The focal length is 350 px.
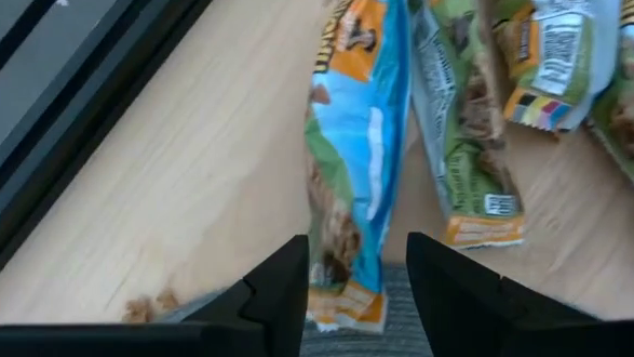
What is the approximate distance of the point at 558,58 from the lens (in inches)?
4.67

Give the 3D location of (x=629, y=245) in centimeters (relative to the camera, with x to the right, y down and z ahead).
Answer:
(12.3, 2.6, 13.4)

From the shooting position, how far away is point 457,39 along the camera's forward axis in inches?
4.90

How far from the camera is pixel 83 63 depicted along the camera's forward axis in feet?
0.573

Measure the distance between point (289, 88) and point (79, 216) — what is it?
118mm

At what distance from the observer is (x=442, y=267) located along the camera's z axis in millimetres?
80

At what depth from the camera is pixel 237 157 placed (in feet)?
0.535

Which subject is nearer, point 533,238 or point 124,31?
point 533,238

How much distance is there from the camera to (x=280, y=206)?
0.156 m

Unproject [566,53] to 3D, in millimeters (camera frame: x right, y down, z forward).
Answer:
(86, -43, 118)

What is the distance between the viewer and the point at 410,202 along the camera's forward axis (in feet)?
0.484

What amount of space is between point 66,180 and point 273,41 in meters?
0.120

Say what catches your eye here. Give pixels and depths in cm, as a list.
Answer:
- blue-and-green bar [355,147]: 12.4 cm

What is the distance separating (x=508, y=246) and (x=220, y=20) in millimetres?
168

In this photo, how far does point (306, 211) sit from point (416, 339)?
0.068m

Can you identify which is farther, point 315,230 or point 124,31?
point 124,31

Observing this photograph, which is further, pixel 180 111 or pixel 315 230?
pixel 180 111

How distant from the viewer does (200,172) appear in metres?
0.164
